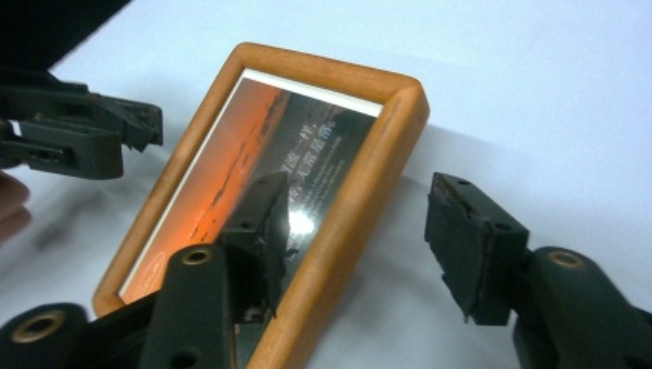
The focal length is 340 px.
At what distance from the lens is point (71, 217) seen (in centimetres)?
25.8

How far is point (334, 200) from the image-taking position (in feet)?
0.44

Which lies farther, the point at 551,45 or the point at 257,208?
the point at 551,45

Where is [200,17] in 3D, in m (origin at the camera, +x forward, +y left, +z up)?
(0.377, 0.141, 0.189)

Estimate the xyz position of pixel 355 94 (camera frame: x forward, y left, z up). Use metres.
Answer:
(0.146, -0.013, 0.039)

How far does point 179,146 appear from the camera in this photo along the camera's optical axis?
0.19 metres

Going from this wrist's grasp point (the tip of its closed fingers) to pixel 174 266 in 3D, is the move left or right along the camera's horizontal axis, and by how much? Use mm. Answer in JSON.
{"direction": "left", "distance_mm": 38}

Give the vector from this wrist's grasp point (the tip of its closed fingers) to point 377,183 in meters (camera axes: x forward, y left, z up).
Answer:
(0.018, -0.011, 0.007)

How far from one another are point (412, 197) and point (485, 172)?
0.124ft

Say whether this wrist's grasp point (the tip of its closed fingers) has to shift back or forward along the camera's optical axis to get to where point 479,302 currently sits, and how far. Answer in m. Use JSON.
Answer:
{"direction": "back", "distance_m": 0.039}

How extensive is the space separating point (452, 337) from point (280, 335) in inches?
2.74

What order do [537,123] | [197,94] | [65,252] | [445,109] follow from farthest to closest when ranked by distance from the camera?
[197,94]
[65,252]
[445,109]
[537,123]

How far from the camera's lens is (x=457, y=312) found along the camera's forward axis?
0.14 metres

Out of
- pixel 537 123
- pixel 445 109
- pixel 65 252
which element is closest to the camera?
pixel 537 123

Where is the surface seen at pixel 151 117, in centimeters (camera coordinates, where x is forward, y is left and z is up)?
(19.6, 10.2, 3.9)

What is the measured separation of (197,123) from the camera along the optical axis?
0.611 ft

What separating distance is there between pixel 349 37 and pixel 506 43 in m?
0.11

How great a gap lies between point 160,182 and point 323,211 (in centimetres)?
10.3

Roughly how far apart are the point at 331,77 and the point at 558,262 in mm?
116

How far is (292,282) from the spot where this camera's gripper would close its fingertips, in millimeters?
42

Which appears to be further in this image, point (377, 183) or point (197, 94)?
point (197, 94)

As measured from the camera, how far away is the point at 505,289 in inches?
2.82

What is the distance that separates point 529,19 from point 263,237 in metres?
0.23

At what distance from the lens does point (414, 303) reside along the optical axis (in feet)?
0.48

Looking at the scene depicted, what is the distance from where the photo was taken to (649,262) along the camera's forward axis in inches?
5.03

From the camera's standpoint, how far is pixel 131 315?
6.3 centimetres

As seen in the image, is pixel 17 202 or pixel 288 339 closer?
pixel 288 339
